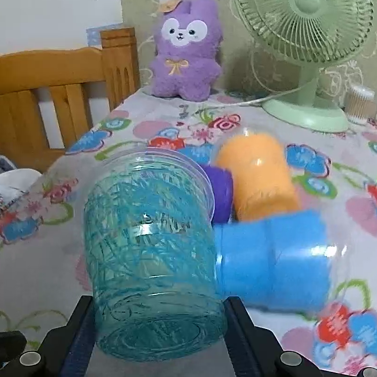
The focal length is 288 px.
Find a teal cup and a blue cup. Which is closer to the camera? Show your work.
Teal cup: at (153, 256), depth: about 10.3 cm
Blue cup: at (274, 265), depth: about 15.0 cm
Compare the depths: 10.3 < 15.0
Answer: teal cup
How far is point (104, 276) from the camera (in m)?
0.106
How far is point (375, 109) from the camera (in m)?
0.473
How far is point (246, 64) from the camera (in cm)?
51.9
